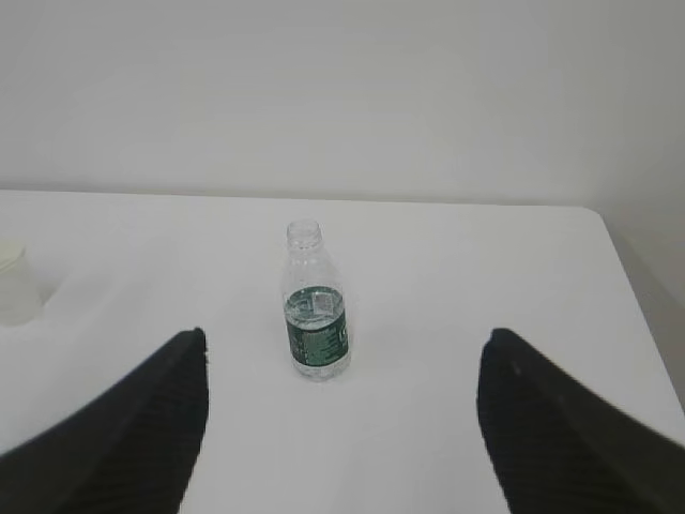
Query: Is the bottle slimmer than 0.1 m?
1: No
2: Yes
Result: 2
Query: As the camera sees it, how much left or right, up or down, and forward or back does the bottle at <310, 288> need to travel to get to the green label at <317, 348>?
1: 0.005 m right, 0.059 m up, 0.022 m forward
2: 0.005 m right, 0.059 m down, 0.022 m forward
Result: 2
